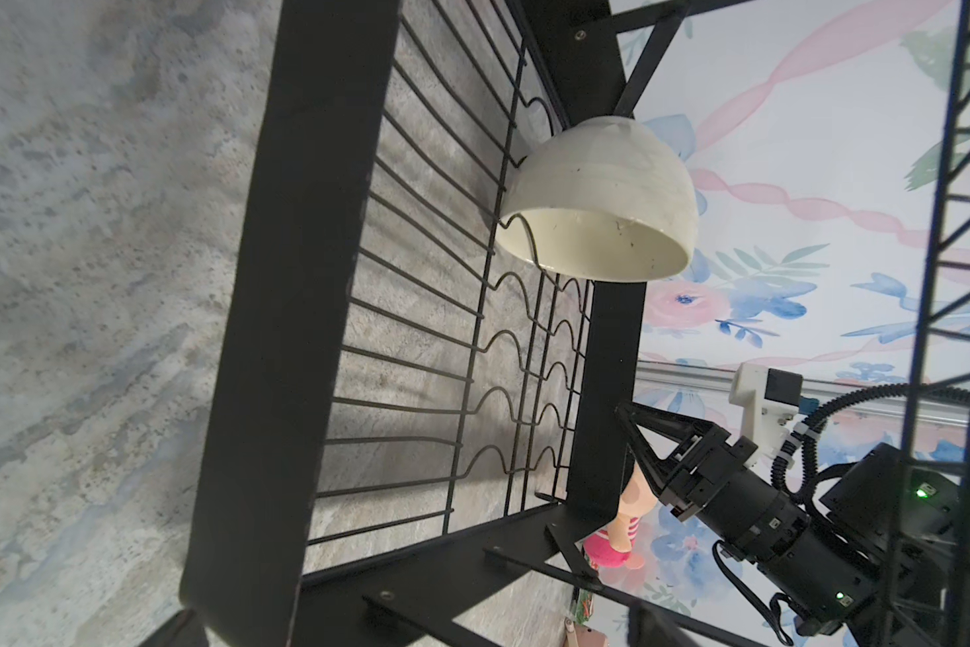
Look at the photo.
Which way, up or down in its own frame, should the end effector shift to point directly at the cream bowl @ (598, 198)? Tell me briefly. Shift up.
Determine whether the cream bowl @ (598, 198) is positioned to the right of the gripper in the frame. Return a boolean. True
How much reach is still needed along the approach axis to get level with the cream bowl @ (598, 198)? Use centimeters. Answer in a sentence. Only counting the approach direction, the cream bowl @ (598, 198) is forward of the fingertip plane by 17.1 centimeters.
